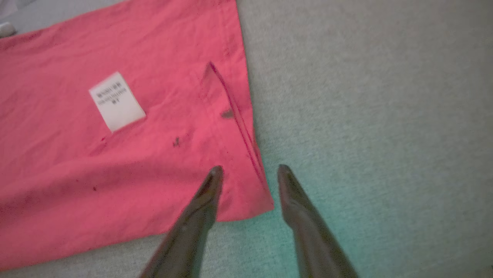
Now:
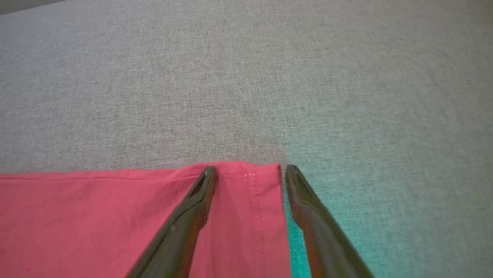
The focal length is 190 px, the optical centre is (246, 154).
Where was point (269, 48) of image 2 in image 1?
out of view
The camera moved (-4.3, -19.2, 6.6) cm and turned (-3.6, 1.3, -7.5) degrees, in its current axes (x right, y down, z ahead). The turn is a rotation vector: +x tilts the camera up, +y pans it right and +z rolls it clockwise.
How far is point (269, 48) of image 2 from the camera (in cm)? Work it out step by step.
Match in image 1: out of view, so can't triangulate
Depth: about 15.4 cm
